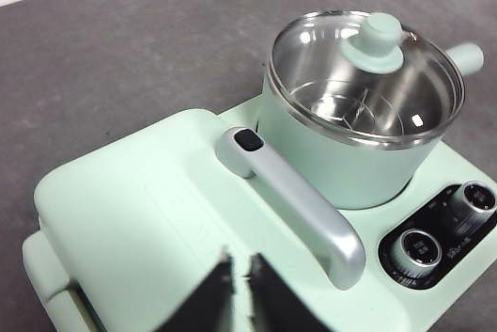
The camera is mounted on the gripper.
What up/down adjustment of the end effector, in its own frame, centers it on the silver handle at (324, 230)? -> down 6.3 cm
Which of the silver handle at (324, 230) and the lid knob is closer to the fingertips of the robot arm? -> silver handle
